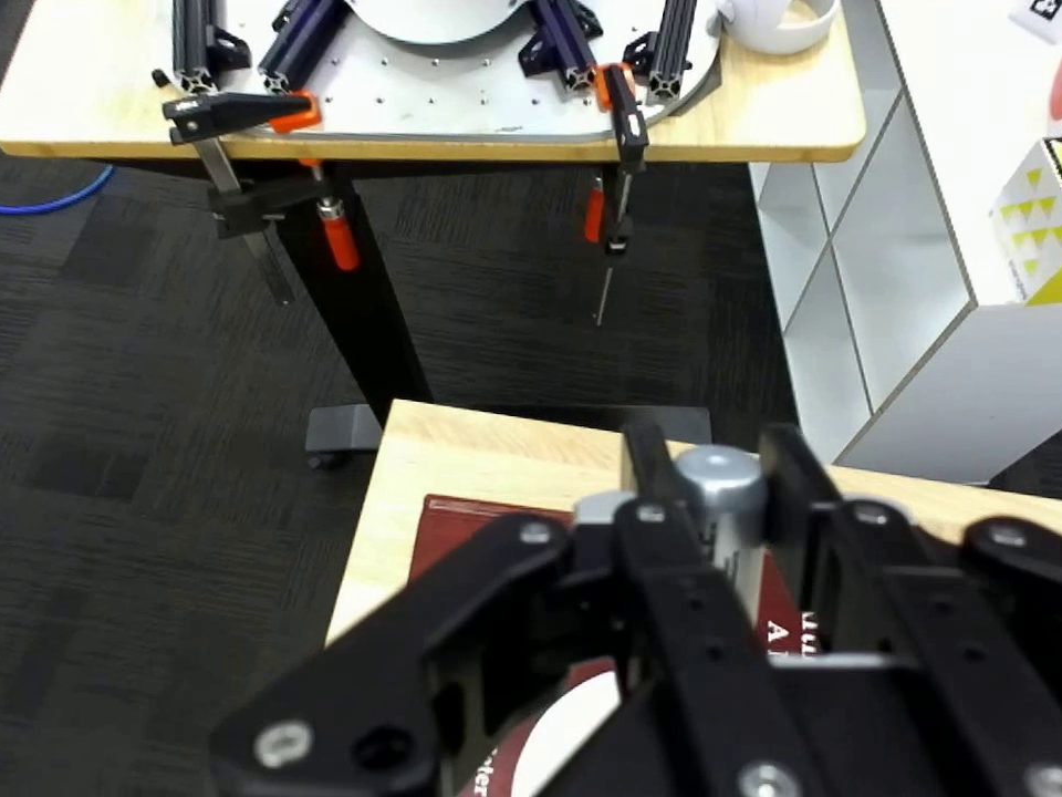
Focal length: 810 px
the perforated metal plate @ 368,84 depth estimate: 635 mm
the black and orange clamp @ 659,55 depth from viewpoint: 626 mm
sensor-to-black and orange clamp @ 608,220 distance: 687 mm
